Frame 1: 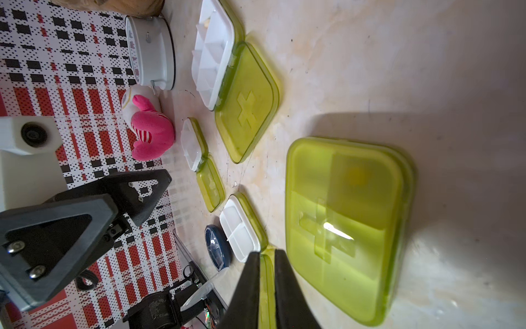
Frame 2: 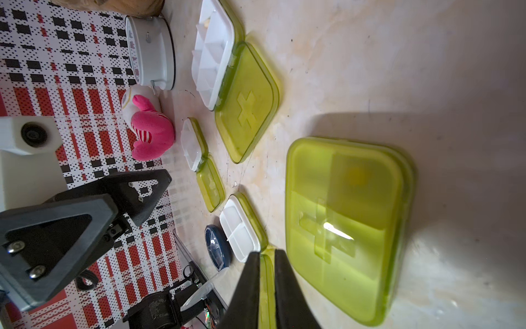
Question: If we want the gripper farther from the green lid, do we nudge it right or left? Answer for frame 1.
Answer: left

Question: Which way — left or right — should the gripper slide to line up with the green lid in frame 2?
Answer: right

